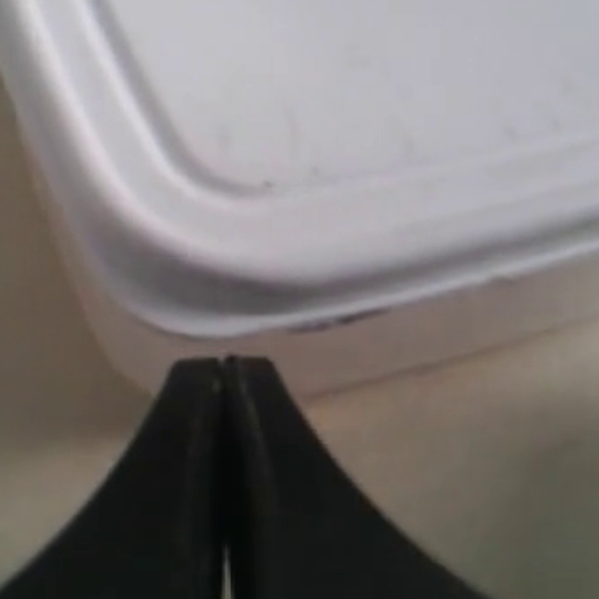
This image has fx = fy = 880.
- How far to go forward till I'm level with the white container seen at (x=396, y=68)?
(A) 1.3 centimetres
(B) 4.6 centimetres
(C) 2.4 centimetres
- C
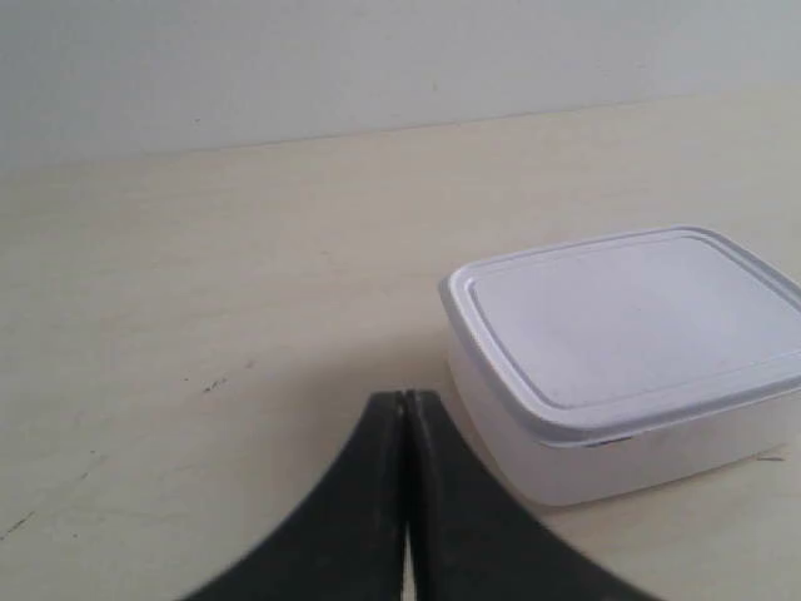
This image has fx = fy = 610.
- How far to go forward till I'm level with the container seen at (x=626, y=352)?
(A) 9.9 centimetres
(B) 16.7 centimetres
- B
